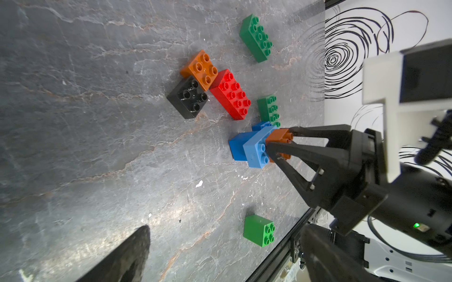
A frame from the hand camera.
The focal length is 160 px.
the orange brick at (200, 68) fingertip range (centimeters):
15.4
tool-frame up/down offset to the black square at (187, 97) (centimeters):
up: 5.3
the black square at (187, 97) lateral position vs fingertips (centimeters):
left: 3.9
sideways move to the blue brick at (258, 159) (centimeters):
right: 4.3
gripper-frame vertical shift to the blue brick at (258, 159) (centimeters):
down: 2.0
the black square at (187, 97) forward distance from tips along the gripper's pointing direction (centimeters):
10.5
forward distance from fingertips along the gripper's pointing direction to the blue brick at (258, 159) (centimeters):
10.8
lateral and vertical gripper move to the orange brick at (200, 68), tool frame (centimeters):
left: 2.7 and up: 7.8
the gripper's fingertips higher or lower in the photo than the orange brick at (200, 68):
lower
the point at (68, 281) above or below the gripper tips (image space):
below
